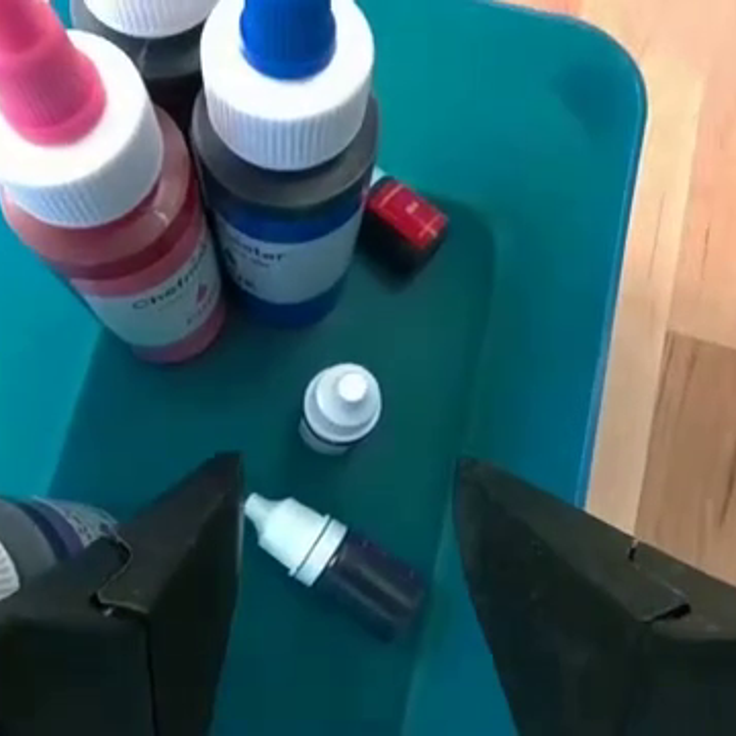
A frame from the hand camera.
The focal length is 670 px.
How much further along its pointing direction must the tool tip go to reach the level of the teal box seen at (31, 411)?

67 millimetres

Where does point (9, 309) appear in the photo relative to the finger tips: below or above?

above

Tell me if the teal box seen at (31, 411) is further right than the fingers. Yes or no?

no

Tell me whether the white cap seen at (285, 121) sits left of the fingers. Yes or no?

yes

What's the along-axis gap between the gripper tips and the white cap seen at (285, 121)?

11 millimetres

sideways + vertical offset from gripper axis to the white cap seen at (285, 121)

left: 13 millimetres and up: 57 millimetres

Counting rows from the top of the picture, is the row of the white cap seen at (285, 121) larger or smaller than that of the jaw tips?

smaller

